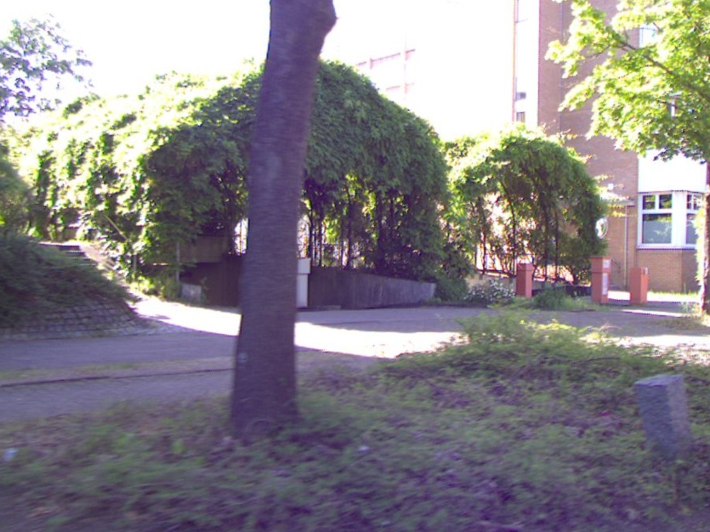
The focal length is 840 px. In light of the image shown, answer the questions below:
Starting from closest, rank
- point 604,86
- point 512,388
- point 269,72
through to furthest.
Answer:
point 269,72 < point 512,388 < point 604,86

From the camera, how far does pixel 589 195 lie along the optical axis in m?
29.2

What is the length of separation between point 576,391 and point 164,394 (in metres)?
3.48

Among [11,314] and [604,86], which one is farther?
[604,86]

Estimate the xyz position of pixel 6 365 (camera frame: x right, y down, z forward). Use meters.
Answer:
(-3.67, 1.01, 8.84)

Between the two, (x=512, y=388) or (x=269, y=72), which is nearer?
(x=269, y=72)

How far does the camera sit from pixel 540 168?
2961cm

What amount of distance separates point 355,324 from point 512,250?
61.8 ft

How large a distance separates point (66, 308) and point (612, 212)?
27567 mm

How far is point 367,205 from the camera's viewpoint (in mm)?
26622

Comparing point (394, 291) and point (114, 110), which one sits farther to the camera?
point (394, 291)

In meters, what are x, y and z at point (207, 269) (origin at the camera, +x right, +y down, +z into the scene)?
(-5.70, 0.16, 32.63)

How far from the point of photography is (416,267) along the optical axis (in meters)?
23.8

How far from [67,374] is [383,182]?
1454 cm

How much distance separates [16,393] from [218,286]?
81.3 ft

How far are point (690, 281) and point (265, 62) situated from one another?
31.4m

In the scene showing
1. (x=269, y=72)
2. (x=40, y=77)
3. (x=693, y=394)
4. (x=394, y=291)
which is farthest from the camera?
(x=40, y=77)

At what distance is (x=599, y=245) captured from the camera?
1147 inches

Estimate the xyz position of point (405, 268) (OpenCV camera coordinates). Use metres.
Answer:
(1.47, 0.05, 24.56)

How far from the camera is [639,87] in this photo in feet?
53.5

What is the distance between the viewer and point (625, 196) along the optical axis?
1348 inches

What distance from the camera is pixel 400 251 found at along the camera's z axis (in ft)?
79.2

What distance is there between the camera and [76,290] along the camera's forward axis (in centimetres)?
1247
